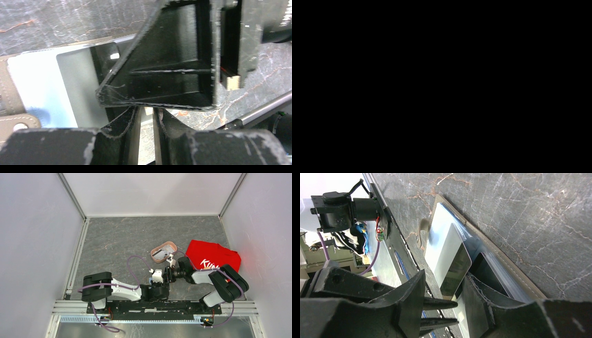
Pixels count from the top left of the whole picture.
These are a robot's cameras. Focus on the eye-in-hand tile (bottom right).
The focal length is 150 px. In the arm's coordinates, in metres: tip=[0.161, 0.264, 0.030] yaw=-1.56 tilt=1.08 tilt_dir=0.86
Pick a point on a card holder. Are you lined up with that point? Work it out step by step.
Card holder: at (503, 276)
Spot straight below the gripper: (450, 270)
Error right in the picture ~ 0.055 m
Error up in the picture ~ 0.010 m, after correcting for the viewing angle (in raw pixels, the point is below the landing spot)
Picture right, in the arm's axes = (cos(yaw), sin(yaw)) = (cos(-1.56), sin(-1.56)) = (0.011, -1.000)
Picture up, in the arm's axes = (-sin(yaw), cos(yaw)) = (1.000, 0.011)
Move = error right * picture right + error up * picture up = 0.055 * (0.011, -1.000) + 0.010 * (1.000, 0.011) = (0.011, -0.055) m
New position = tip + move = (0.161, 0.264) + (0.011, -0.055) = (0.172, 0.209) m
Length of the move = sqrt(0.011**2 + (-0.055)**2) = 0.056 m
Lined up (within 0.02 m)? 0.056 >= 0.02, so no
